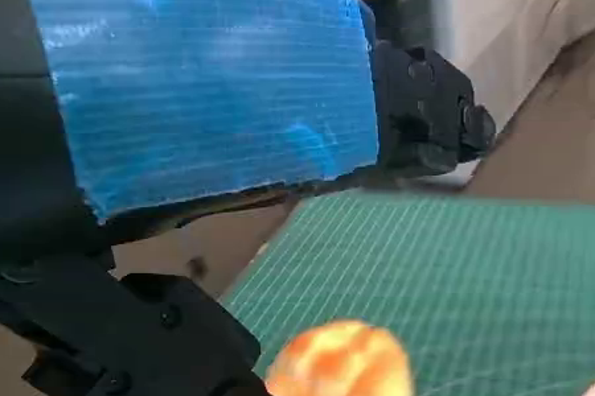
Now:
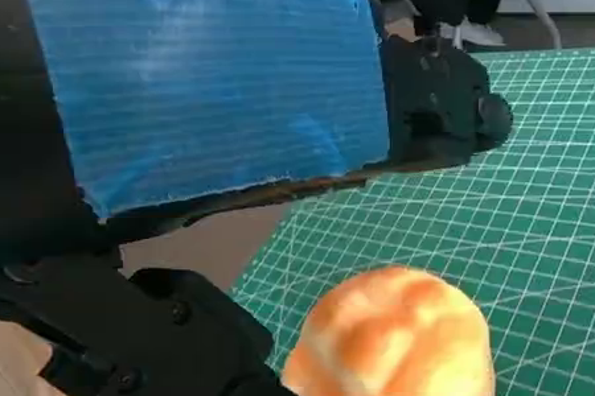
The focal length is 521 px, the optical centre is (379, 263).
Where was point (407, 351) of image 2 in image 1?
[365, 367]
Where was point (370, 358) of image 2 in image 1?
[340, 372]
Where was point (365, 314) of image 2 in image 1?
[331, 346]
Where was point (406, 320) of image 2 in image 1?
[362, 348]
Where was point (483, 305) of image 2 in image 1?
hidden
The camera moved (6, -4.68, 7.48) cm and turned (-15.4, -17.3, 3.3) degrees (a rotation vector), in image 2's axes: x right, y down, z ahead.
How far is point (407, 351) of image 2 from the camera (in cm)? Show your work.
In image 1: (365, 367)
Lens distortion: small
Without the rotation = (365, 367) rotated by (15.4, 17.3, -3.3) degrees = (528, 222)
Shift in y = 222 − 351 = -129 px
Pixels from centre = 222 − 263 = -41 px
Depth = (focal length × move down − pixels from centre × move ahead) ÷ shift = (521 × (-4.68) − (-41) × 7.48) ÷ (-129) = (-2438.28 − (-306.68)) ÷ (-129) = -2131.6 ÷ (-129) = 16.5 cm
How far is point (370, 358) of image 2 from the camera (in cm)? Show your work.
In image 1: (340, 372)
Lens distortion: small
Without the rotation = (340, 372) rotated by (15.4, 17.3, -3.3) degrees = (502, 228)
Shift in x = 502 − 370 = 132 px
Pixels from centre = 502 − 379 = 123 px
Depth = (focal length × move right − pixels from centre × move ahead) ÷ shift = (521 × 6 − 123 × 7.48) ÷ 132 = (3126 − 920.04) ÷ 132 = 2205.96 ÷ 132 = 16.7 cm
